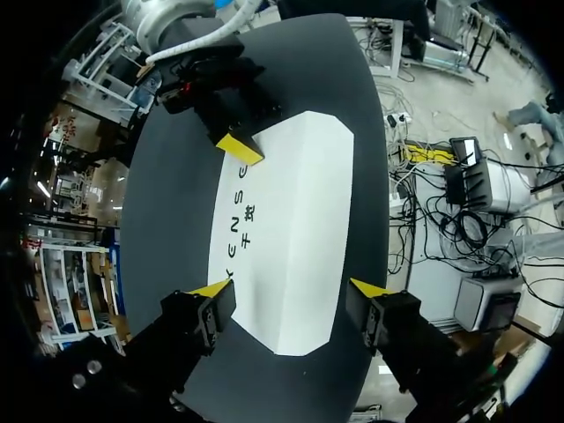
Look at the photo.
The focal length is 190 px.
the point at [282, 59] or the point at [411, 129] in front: point at [282, 59]
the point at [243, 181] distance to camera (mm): 176
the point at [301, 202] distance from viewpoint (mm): 127
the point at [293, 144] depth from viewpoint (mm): 138
